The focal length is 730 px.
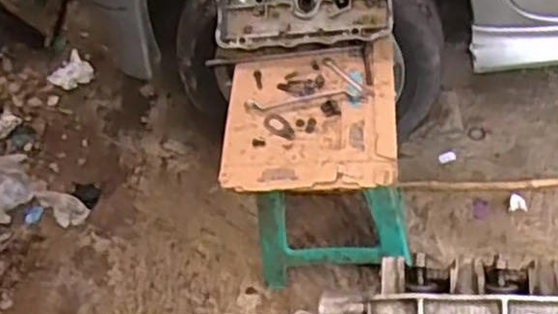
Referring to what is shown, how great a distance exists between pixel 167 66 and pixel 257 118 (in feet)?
2.263

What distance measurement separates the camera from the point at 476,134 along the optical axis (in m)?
1.739

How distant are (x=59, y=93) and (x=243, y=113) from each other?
0.822 metres

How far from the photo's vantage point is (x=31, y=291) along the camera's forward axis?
159.8cm

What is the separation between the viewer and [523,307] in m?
0.608

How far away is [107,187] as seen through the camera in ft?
5.762

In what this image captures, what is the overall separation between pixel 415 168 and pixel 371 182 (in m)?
0.573

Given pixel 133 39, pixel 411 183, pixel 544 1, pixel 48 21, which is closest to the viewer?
pixel 544 1

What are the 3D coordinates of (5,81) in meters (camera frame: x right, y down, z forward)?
(-0.690, -0.190, 1.939)

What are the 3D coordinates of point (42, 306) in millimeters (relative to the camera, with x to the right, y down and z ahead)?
(-491, 314, 1570)

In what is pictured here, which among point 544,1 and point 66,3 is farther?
point 66,3

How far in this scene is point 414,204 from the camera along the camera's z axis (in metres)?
1.660

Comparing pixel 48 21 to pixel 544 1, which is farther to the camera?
pixel 48 21

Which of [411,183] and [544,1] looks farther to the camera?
[411,183]

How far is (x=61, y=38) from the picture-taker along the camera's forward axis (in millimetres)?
2006

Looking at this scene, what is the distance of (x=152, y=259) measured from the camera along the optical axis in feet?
5.356

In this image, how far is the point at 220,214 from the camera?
1.682 m

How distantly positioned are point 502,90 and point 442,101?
221 mm

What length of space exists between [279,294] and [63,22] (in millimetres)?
979

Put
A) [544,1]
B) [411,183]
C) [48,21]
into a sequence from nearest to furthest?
1. [544,1]
2. [411,183]
3. [48,21]

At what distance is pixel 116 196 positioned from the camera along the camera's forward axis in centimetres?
174.1

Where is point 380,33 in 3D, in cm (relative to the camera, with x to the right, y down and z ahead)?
(18.2, -22.2, 131.7)

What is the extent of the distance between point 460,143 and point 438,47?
0.339 metres
